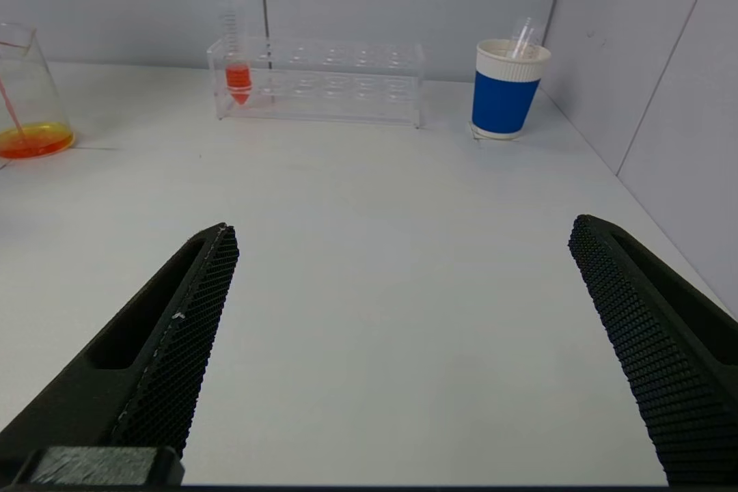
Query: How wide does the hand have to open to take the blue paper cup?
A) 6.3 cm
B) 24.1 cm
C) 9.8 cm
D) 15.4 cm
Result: A
